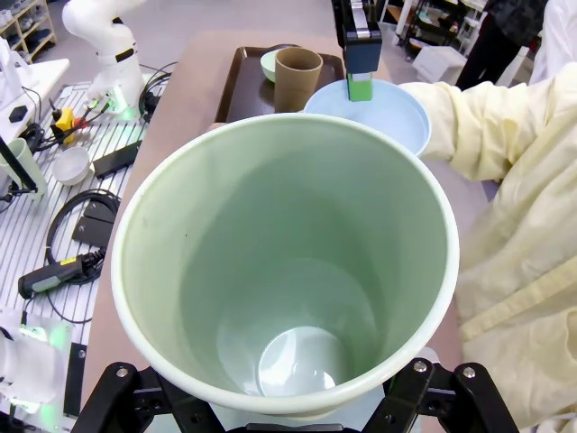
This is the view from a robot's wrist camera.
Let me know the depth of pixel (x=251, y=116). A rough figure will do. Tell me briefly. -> 0.7 metres from the camera.
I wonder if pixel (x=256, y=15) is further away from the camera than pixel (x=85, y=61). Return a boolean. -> True
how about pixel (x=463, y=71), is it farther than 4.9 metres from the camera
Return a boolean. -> False
